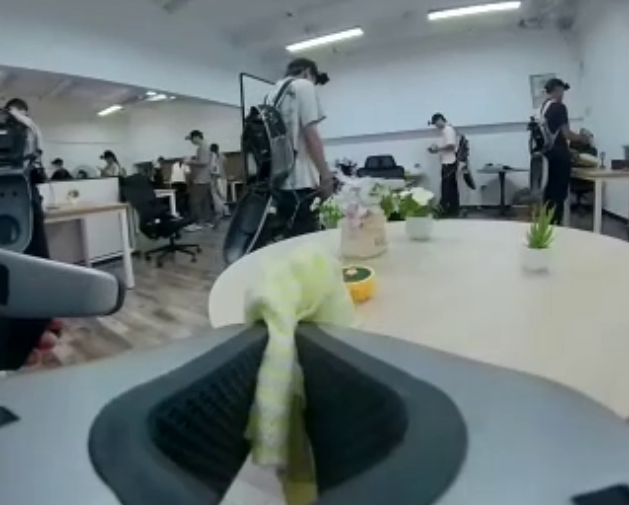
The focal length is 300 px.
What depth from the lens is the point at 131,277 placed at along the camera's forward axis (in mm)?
2508

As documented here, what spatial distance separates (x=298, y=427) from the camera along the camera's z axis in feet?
0.38

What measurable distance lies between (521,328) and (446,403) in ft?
1.37

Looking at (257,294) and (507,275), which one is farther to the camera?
(507,275)

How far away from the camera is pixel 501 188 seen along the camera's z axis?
4.25 m

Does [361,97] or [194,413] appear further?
[361,97]

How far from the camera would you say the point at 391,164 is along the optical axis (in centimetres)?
323.2

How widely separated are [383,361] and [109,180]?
376.6cm

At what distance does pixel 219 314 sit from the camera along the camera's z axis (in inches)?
19.77

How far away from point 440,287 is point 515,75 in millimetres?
5194

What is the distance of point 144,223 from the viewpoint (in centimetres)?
320.0

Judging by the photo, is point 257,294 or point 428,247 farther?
point 428,247

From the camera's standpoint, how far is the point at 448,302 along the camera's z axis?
19.38 inches

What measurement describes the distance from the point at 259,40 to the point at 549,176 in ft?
16.36

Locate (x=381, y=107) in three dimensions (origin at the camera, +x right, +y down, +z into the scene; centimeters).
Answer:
(123.7, -249.3, 478.9)

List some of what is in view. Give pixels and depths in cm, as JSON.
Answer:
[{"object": "fan", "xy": [359, 281], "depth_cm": 51.3}, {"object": "cloth", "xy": [288, 344], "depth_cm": 11.2}]

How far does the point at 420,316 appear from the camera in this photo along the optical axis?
1.519 ft

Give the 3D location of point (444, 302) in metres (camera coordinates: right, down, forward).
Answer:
(0.216, 0.089, 0.496)
